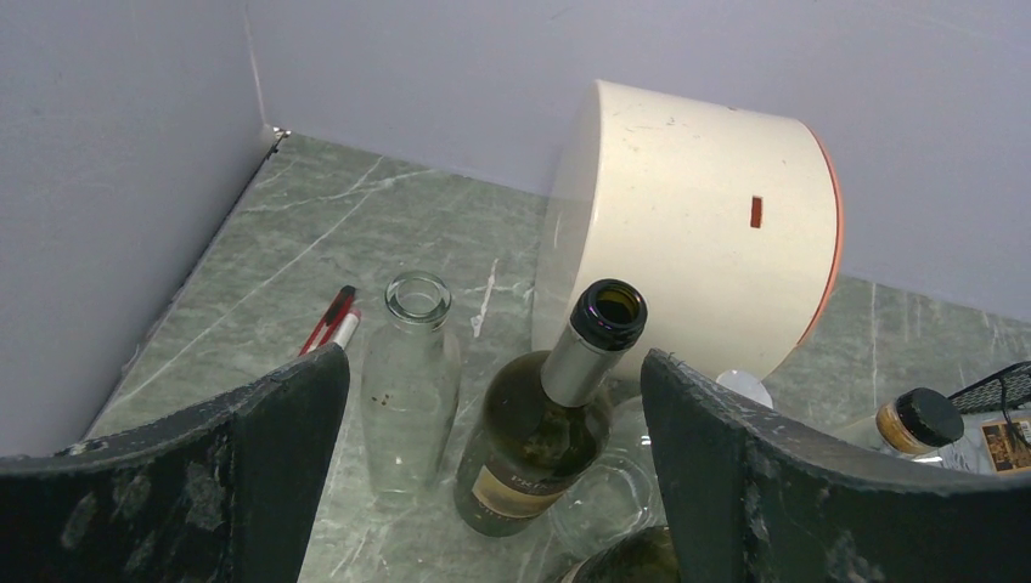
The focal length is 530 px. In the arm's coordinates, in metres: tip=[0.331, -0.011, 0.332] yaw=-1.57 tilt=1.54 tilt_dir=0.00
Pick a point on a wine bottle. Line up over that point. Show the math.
Wine bottle: pixel (539, 437)
Spot straight below the gripper: (416, 567)
Offset right in the picture ≈ 0.046 m
Offset up in the picture ≈ 0.031 m
Picture right, in the arm's axes = (cos(yaw), sin(yaw)) = (cos(-1.57), sin(-1.57)) = (0.001, -1.000)
Picture up, in the arm's axes = (-sin(yaw), cos(yaw)) = (1.000, 0.001)
Move = offset right * picture right + offset up * picture up = 0.046 * (0.001, -1.000) + 0.031 * (1.000, 0.001) = (0.031, -0.046) m
New position = tip + move = (0.331, -0.011) + (0.031, -0.046) = (0.362, -0.057) m
Distance to move = sqrt(0.031^2 + (-0.046)^2) = 0.055 m
Lined up already (within 0.02 m)? 0.055 >= 0.02, so no
